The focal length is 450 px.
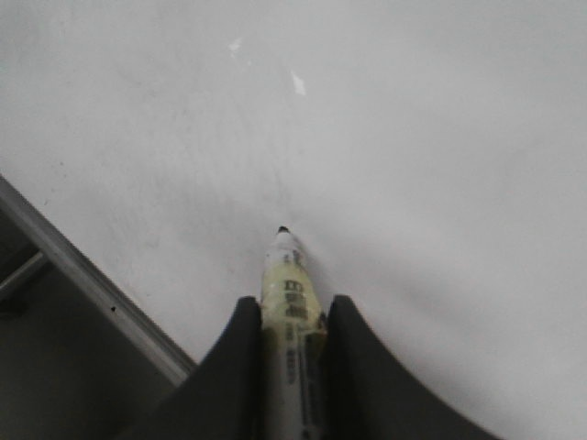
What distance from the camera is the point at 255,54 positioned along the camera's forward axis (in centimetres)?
20.0

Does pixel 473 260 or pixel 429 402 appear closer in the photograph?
pixel 429 402

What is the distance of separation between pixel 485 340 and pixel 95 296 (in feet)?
0.72

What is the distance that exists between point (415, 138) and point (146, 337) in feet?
0.61

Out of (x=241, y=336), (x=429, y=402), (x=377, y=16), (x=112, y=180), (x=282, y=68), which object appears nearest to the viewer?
(x=429, y=402)

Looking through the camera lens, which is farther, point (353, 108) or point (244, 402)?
point (353, 108)

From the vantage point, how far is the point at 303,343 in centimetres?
9.4

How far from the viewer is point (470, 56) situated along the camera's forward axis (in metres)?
0.16

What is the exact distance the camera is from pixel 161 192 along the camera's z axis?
24.1 cm

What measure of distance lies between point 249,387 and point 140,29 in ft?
0.69

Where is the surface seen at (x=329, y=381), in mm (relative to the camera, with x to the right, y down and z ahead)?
(7, 36, 95)

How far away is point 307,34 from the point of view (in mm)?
186

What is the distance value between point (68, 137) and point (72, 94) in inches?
1.01

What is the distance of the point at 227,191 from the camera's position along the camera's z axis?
0.22 metres

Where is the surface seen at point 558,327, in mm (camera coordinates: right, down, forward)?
(90, 41, 157)

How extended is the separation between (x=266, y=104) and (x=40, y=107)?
0.17 m

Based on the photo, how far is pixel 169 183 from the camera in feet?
0.78

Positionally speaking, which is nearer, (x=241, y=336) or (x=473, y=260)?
(x=241, y=336)

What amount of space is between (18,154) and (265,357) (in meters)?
0.28

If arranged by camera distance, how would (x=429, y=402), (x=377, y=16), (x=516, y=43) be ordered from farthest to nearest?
(x=377, y=16), (x=516, y=43), (x=429, y=402)

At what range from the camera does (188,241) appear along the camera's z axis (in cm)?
23.7

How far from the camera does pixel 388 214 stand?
18.1 cm

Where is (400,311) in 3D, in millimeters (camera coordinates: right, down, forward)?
(42, 41, 185)
